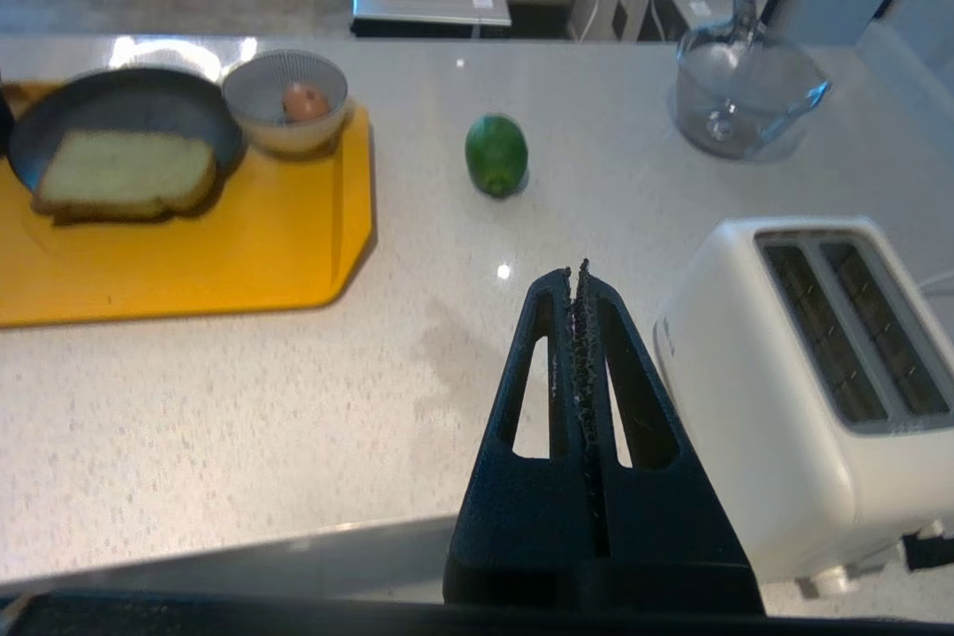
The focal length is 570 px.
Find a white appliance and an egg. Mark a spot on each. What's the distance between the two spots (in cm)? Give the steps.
White appliance: at (856, 451), depth ≈ 30.9 cm
Egg: at (303, 100), depth ≈ 54.5 cm
Offset in the image plane ≈ 48.4 cm
Depth offset = 54.5 - 30.9 = 23.6 cm
Distance = √(offset in the image plane² + depth offset²) = √(48.4² + 23.6²) = 53.8 cm
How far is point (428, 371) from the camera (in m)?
0.47
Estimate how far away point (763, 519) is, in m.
0.36
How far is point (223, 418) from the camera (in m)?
0.43
